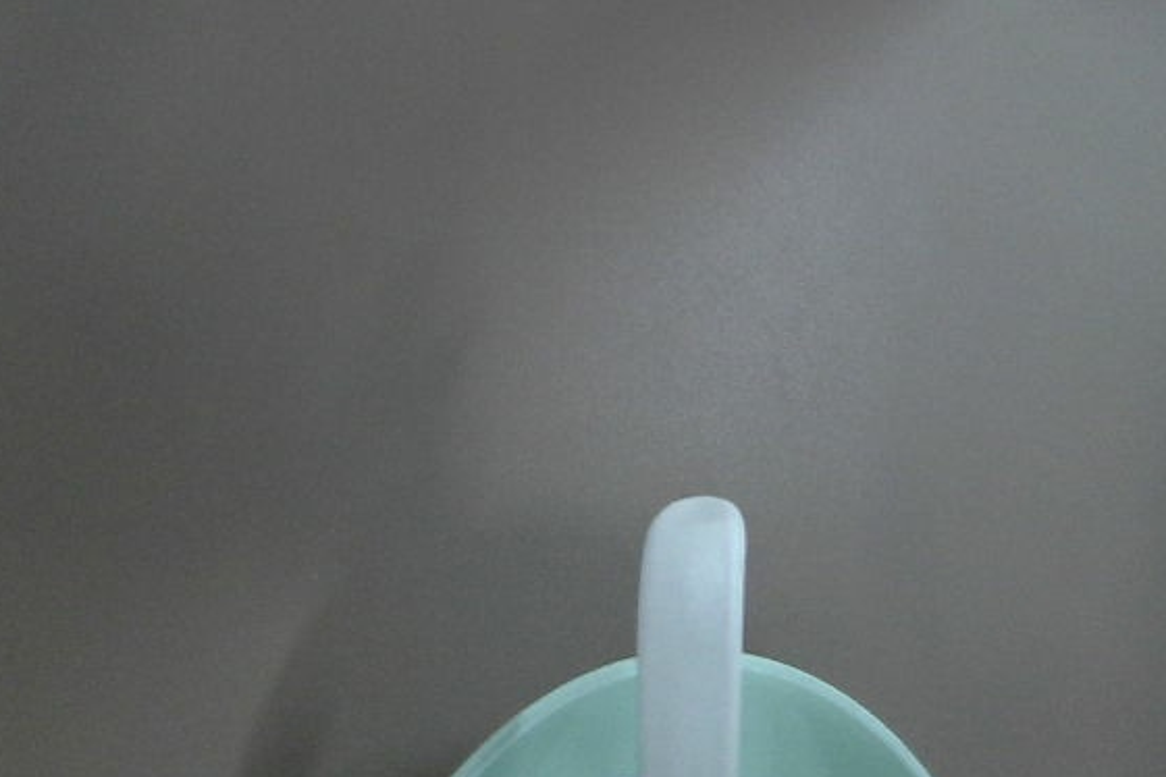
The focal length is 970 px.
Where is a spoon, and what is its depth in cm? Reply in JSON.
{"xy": [697, 647], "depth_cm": 15.8}
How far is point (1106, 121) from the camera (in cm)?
39.6
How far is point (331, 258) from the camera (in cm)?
25.4
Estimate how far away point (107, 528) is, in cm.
21.4
